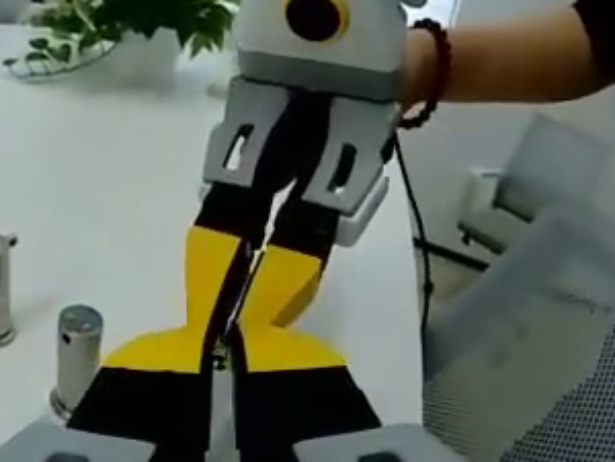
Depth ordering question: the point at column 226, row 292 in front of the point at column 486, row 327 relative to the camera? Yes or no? Yes
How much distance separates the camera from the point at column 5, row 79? It's 22.0 in away.
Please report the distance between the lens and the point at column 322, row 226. About 6.5 in from the camera.
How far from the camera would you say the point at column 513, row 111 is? It's about 89.7 in away.
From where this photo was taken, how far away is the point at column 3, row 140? 15.1 in from the camera.
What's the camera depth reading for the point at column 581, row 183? 78.9 in or so.
